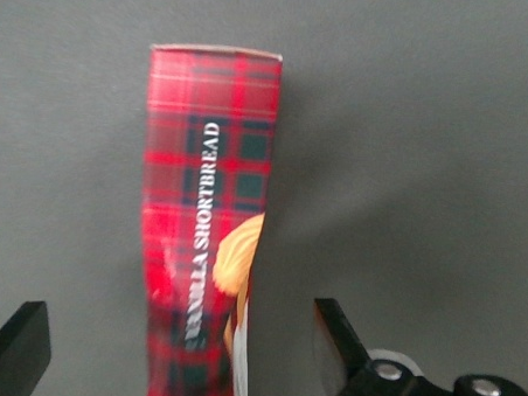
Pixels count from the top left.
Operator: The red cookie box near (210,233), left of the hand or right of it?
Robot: right
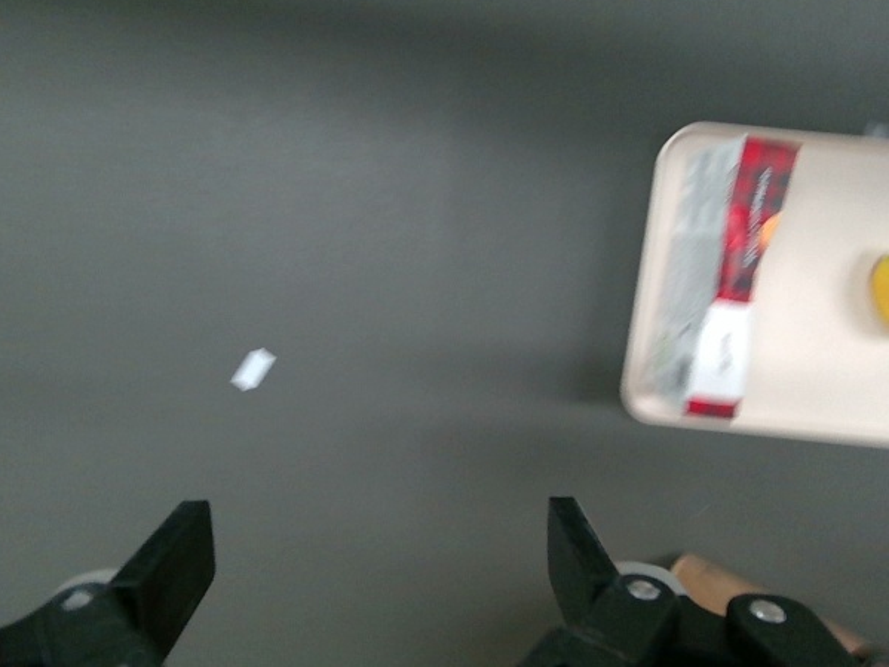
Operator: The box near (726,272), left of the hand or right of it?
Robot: right
